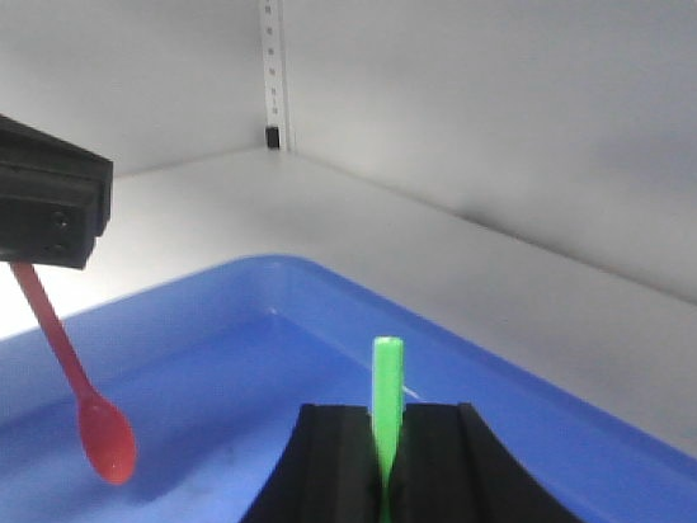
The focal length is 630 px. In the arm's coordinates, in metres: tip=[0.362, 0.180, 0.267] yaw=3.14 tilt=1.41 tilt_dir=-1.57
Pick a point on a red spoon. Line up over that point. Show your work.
Red spoon: at (108, 438)
Spot straight below the gripper: (384, 438)
Offset right in the picture ≈ -0.103 m
Offset up in the picture ≈ 0.090 m
Picture right, in the arm's axes = (cos(yaw), sin(yaw)) = (cos(3.14), sin(3.14)) = (-1.000, 0.002)
Picture up, in the arm's axes = (-sin(yaw), cos(yaw)) = (-0.002, -1.000)
Move = offset right × picture right + offset up × picture up = -0.103 × (-1.000, 0.002) + 0.090 × (-0.002, -1.000) = (0.103, -0.090) m
Goal = tip + move = (0.362, 0.180) + (0.103, -0.090) = (0.465, 0.090) m
Length of the move = √(0.103² + (-0.090)²) = 0.137 m
Lined up before the move (within 0.02 m)? 0.137 ≥ 0.02, so no
